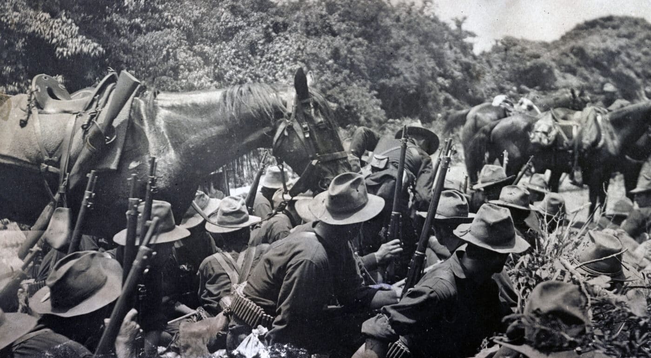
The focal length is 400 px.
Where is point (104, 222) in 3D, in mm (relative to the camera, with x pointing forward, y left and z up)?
(3256, 1805, -359)

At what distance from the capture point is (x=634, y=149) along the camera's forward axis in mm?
6805

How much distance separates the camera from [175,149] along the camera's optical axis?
331 cm

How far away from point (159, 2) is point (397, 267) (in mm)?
3675

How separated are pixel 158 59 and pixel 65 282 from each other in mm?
2831

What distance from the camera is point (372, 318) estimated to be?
8.51 ft

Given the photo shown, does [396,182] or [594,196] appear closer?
[396,182]

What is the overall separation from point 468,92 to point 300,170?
6.85 m

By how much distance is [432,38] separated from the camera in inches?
272

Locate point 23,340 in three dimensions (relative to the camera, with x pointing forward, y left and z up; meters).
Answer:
(2.29, 1.74, -0.93)

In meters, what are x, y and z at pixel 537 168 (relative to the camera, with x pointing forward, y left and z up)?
(7.96, -4.24, 0.21)

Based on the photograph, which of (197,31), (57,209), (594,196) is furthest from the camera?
(594,196)

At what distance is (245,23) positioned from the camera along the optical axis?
4.53 m

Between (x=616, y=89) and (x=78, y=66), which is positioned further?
(x=616, y=89)

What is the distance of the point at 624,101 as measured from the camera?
7.16 meters

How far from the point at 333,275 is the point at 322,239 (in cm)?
33

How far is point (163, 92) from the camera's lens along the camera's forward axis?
348cm

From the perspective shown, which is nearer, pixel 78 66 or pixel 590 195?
pixel 78 66

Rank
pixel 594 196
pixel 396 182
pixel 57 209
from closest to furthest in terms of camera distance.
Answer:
pixel 57 209 < pixel 396 182 < pixel 594 196

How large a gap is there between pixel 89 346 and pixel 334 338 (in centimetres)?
167

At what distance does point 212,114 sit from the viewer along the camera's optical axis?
134 inches

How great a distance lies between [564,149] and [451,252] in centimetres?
549

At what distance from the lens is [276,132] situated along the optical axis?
3430 millimetres
